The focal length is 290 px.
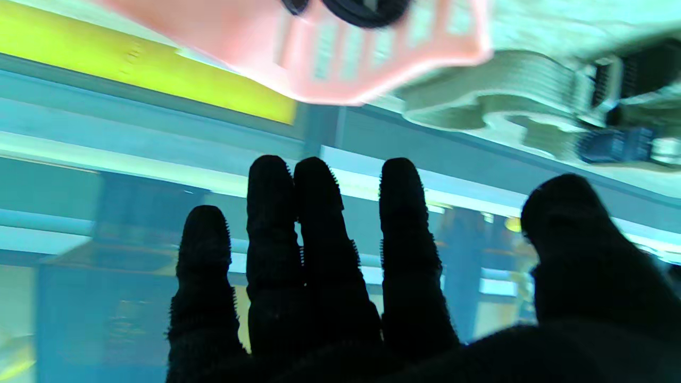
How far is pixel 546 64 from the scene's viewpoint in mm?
226

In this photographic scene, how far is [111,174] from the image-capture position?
0.35 meters

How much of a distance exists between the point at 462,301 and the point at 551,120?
343mm

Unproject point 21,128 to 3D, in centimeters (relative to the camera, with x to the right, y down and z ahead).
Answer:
(-36.1, -7.1, 32.2)

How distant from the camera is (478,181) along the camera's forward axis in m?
0.54

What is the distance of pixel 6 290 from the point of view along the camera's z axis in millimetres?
313

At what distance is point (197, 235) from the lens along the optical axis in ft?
0.36

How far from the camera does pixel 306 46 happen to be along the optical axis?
18.5 centimetres

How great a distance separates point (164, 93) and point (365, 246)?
1.161ft

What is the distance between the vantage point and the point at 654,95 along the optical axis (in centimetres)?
18.9

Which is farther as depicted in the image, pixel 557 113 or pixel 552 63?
pixel 557 113

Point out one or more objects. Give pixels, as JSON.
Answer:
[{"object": "dark rolled belt", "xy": [367, 8]}]

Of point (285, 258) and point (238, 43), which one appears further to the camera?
point (238, 43)

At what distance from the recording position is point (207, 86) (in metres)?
0.39

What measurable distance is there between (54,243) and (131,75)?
219 mm

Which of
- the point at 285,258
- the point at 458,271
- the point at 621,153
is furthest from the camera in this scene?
the point at 458,271

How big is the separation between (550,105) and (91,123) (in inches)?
19.07

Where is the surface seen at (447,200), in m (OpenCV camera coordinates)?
(0.189, 0.016, 0.511)
